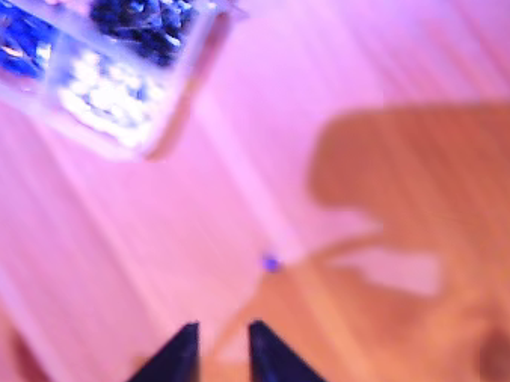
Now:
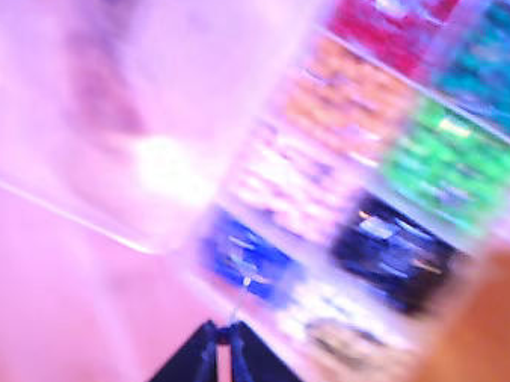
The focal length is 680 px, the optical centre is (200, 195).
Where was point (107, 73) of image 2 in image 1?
out of view
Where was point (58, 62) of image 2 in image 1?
out of view
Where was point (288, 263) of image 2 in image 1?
[55, 36]
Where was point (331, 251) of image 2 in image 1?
[90, 16]
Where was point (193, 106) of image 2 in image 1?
out of view
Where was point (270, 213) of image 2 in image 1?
out of view
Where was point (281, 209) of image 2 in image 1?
out of view
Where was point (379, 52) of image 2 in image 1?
out of view
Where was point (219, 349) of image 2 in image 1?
on the gripper
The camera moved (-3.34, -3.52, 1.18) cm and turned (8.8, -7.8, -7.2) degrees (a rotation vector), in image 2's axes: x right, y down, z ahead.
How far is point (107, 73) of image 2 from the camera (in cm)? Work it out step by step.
Match in image 1: out of view, so can't triangulate
Estimated depth ≈ 21.1 cm
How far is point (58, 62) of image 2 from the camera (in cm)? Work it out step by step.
Match in image 1: out of view, so can't triangulate
Estimated depth ≈ 21.9 cm
